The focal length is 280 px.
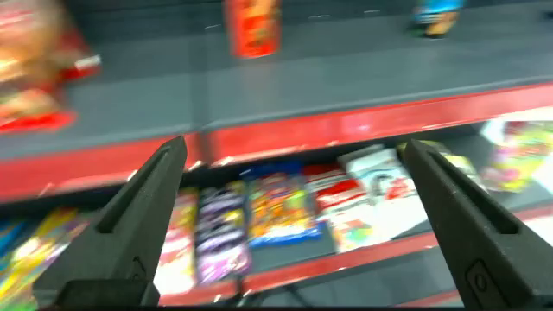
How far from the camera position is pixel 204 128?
33.3 centimetres

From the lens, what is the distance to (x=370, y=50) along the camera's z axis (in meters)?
0.471

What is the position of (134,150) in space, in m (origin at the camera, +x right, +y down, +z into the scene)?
(-0.165, -0.016, 0.326)

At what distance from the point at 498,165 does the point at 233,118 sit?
2.435 ft

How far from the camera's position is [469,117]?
390 millimetres

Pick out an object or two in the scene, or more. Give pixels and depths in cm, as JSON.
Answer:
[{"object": "snack bags", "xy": [276, 207], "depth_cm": 69.7}]

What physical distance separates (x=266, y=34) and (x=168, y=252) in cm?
50.7

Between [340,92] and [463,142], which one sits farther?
[463,142]

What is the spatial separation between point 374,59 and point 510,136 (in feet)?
1.609

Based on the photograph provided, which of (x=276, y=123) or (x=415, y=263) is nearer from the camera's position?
(x=276, y=123)

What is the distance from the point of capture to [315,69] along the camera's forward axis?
1.404ft

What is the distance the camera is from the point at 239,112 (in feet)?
1.152

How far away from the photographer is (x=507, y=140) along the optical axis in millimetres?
688

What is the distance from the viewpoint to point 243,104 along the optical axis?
0.366 metres

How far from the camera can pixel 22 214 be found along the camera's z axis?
75.0 cm

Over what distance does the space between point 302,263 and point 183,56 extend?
494 mm

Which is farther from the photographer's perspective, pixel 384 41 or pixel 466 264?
pixel 384 41

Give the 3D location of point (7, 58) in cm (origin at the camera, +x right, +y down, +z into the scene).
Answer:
(-31.2, -12.4, 32.3)
